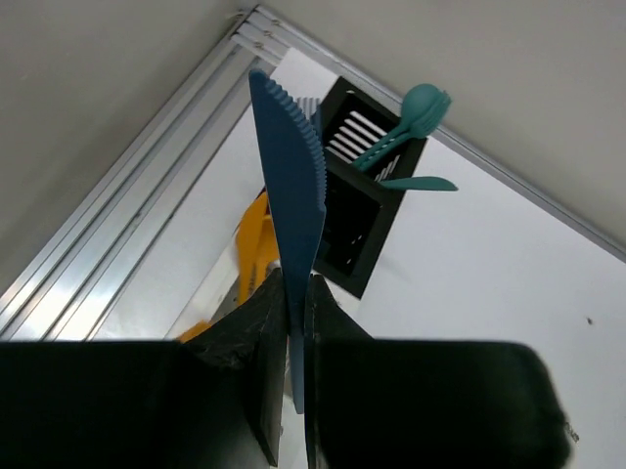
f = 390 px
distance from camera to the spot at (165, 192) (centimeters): 41
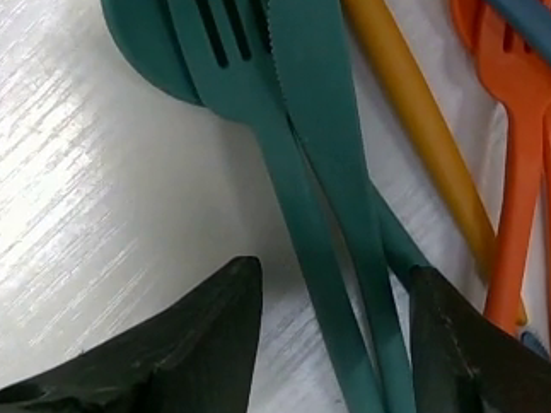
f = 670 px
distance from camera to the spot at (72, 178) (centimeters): 14
